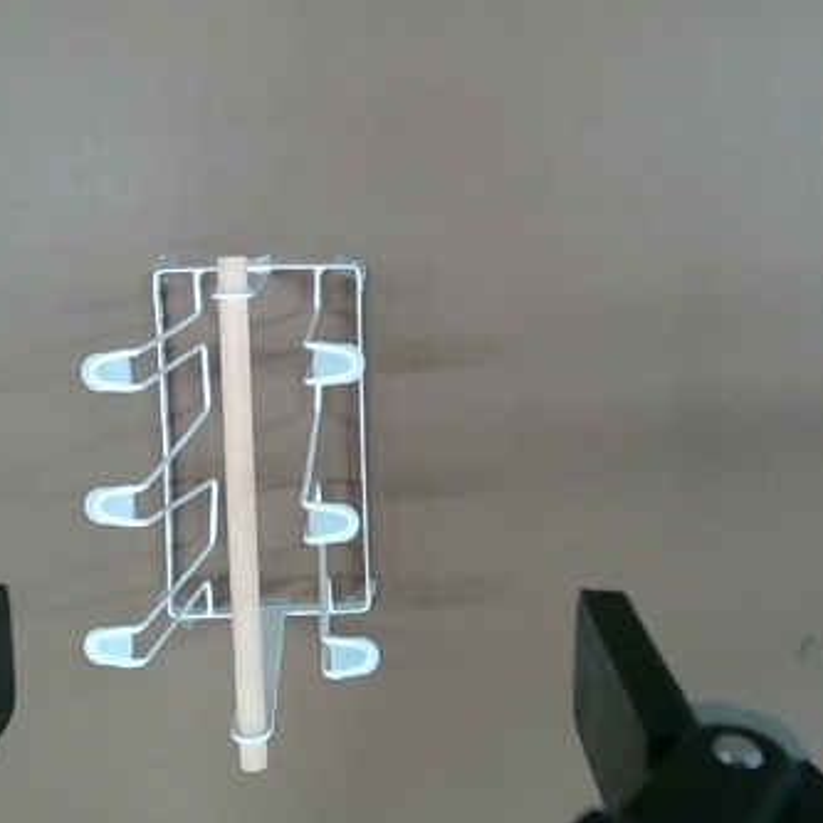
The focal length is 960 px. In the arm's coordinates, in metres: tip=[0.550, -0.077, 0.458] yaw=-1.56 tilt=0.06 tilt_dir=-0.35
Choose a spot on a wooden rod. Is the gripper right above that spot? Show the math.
Wooden rod: pixel (233, 268)
Going straight down, the gripper lands at: (324, 360)
Offset right in the picture ≈ -0.038 m
Offset up in the picture ≈ 0.063 m
Picture right, in the arm's axes = (cos(yaw), sin(yaw)) = (cos(-1.56), sin(-1.56)) = (0.011, -1.000)
Picture up, in the arm's axes = (-sin(yaw), cos(yaw)) = (1.000, 0.011)
Move = offset right × picture right + offset up × picture up = -0.038 × (0.011, -1.000) + 0.063 × (1.000, 0.011) = (0.063, 0.039) m
Goal = tip + move = (0.550, -0.077) + (0.063, 0.039) = (0.613, -0.038) m
Length of the move = √(0.063² + 0.039²) = 0.074 m
Lined up (within 0.02 m)? 0.074 ≥ 0.02, so no
